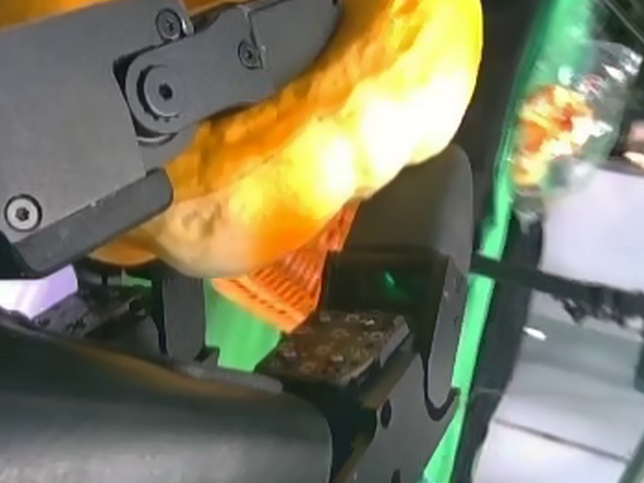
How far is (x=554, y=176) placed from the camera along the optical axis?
100.6cm

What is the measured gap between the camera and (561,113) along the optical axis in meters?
0.973

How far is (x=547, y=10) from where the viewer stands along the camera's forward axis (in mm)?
987

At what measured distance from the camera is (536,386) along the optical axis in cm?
170.2

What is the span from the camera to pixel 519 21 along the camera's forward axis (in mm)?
965

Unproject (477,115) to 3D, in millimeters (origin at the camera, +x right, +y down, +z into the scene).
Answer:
(206, -167, 946)

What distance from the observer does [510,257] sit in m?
1.126

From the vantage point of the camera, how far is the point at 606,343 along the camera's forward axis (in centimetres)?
152.7

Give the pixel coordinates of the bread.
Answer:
(320, 83)

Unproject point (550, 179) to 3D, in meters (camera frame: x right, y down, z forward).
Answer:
(0.325, -0.088, 1.008)

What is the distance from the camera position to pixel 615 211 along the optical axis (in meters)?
1.938
